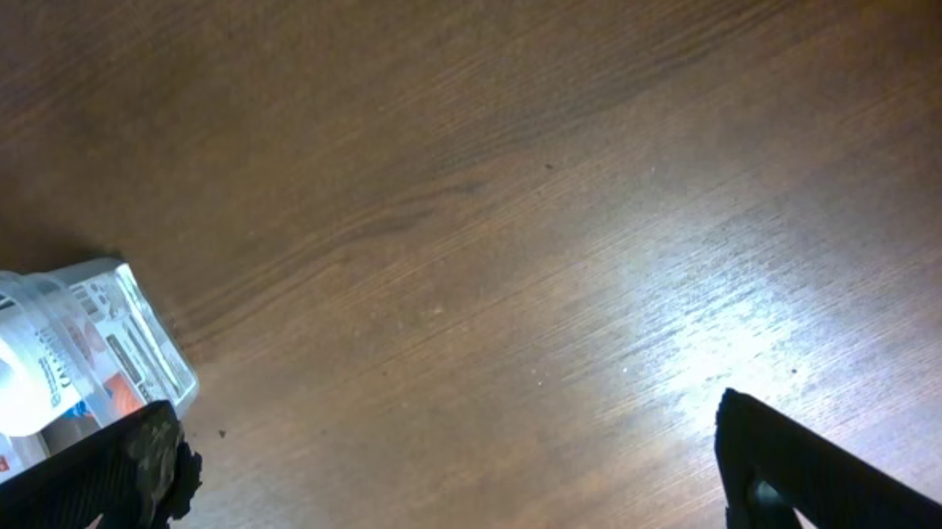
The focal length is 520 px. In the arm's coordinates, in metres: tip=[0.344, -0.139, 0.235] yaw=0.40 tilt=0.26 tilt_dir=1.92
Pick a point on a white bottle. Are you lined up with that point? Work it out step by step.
White bottle: pixel (5, 387)
Going straight down, the gripper lands at: (424, 232)
Error right in the image ≈ -0.200 m
Error up in the image ≈ -0.061 m
Image right, in the arm's axes = (cos(yaw), sin(yaw)) = (cos(0.40), sin(0.40)) = (0.921, 0.389)
Image up, in the arm's axes = (-sin(yaw), cos(yaw)) = (-0.389, 0.921)
Move = error right × image right + error up × image up = -0.200 × (0.921, 0.389) + (-0.061) × (-0.389, 0.921) = (-0.160, -0.134) m
Goal = tip + move = (0.344, -0.139) + (-0.160, -0.134) = (0.184, -0.273) m
Length of the move = √((-0.160)² + (-0.134)²) = 0.209 m
Lined up (within 0.02 m)? 0.209 ≥ 0.02, so no
